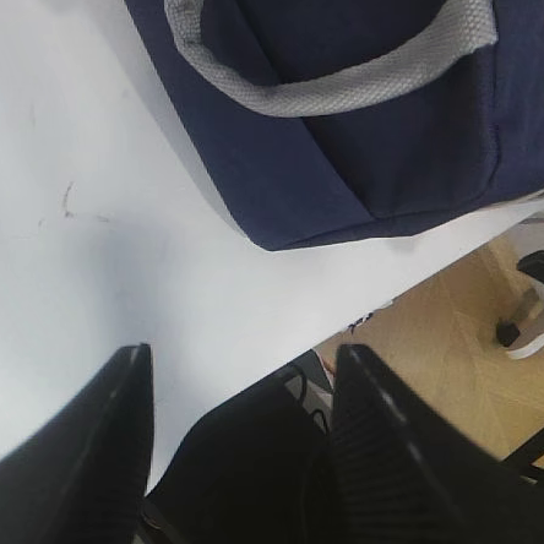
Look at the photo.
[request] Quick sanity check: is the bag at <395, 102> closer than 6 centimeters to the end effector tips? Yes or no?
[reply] no
